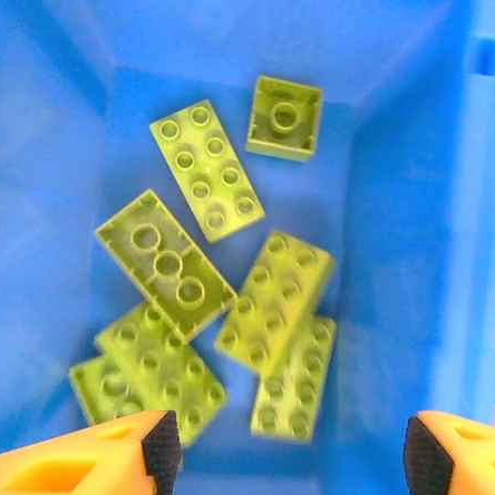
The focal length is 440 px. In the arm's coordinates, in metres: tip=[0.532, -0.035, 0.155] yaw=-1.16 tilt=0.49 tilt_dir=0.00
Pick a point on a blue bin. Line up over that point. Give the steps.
Blue bin: at (404, 223)
Going straight down, the gripper lands at: (244, 344)
Gap right in the picture ≈ 0.055 m
Gap up in the picture ≈ 0.050 m
Picture right, in the arm's axes = (cos(yaw), sin(yaw)) = (cos(-1.16), sin(-1.16)) = (0.399, -0.917)
Picture up, in the arm's axes = (-sin(yaw), cos(yaw)) = (0.917, 0.399)
Move = gap right × picture right + gap up × picture up = 0.055 × (0.399, -0.917) + 0.050 × (0.917, 0.399) = (0.068, -0.030) m
Goal = tip + move = (0.532, -0.035) + (0.068, -0.030) = (0.600, -0.065) m
Distance to move = √(0.068² + (-0.030)²) = 0.074 m
Lined up before the move (within 0.02 m)? 0.074 ≥ 0.02, so no
